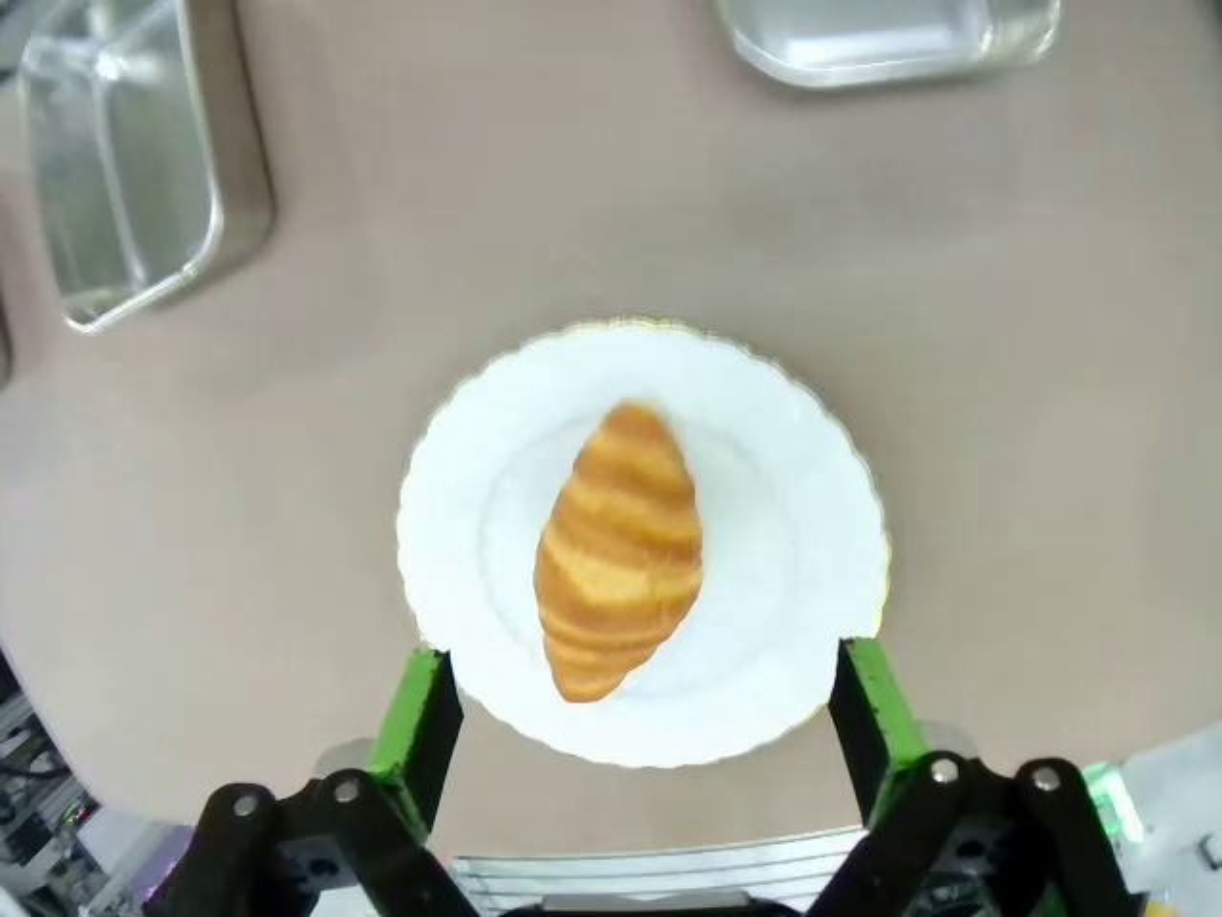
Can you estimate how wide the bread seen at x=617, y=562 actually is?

6.5 centimeters

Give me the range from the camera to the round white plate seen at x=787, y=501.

28.2 centimeters

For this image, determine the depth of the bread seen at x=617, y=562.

26.2 centimeters

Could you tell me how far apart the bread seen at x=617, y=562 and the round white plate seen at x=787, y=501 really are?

7.7 centimeters

